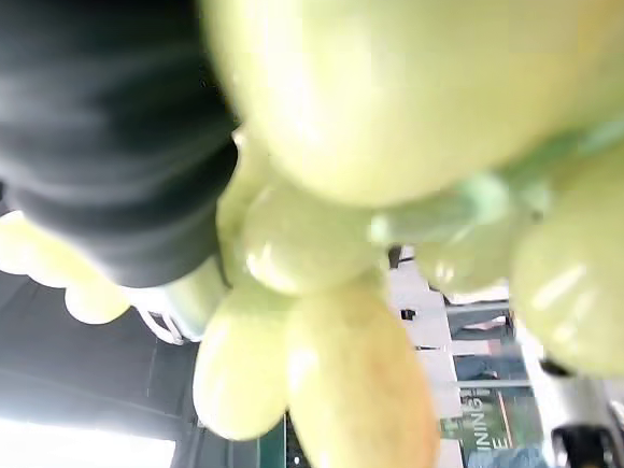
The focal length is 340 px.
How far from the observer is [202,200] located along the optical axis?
67mm

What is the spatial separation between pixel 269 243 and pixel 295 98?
36 millimetres

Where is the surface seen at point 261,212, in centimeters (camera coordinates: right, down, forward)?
(-1.1, -0.5, 7.7)

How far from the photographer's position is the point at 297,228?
0.246ft

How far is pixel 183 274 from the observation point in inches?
2.96

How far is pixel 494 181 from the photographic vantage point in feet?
0.218

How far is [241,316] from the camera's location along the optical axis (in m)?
0.082

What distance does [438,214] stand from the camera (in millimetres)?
72

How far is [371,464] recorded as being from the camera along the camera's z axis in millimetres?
63

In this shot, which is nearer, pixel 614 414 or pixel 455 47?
pixel 455 47

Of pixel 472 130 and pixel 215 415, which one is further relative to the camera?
pixel 215 415

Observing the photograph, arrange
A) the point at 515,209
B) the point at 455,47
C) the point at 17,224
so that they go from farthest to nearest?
1. the point at 17,224
2. the point at 515,209
3. the point at 455,47

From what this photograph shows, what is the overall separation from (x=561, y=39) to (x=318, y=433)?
74 mm

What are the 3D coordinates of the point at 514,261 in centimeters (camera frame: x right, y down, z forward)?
(3.9, 0.6, 6.9)

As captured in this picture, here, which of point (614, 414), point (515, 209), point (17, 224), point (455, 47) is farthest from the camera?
point (614, 414)

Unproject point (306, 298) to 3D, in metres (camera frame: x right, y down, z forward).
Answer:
(-0.001, 0.016, 0.080)

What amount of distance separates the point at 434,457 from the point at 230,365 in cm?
5.1

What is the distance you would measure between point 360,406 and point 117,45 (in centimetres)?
7.3

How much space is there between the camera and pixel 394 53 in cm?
4.2

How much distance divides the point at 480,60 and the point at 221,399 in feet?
0.278

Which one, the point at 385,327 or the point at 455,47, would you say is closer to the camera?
the point at 455,47

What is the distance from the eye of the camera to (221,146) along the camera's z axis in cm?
6.2
